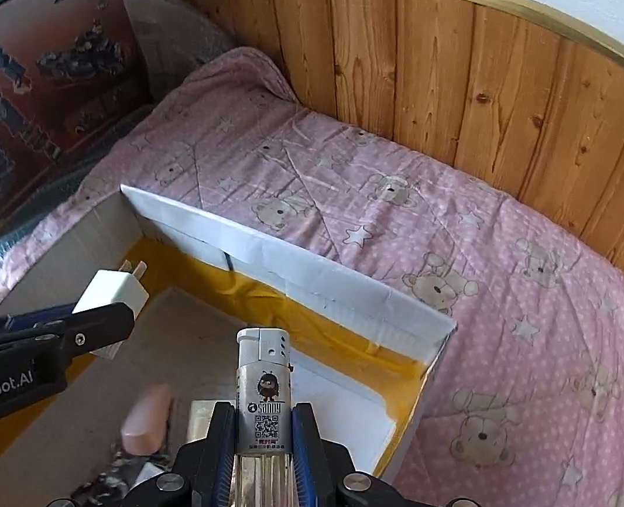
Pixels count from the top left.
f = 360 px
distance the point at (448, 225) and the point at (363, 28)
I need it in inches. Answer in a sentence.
It comes to 10.1 inches.
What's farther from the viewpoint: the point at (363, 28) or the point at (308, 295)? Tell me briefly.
Farther: the point at (363, 28)
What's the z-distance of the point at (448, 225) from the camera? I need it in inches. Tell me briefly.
13.7 inches, roughly.
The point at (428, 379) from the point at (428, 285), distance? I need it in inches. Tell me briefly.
Around 7.3 inches, point to point.
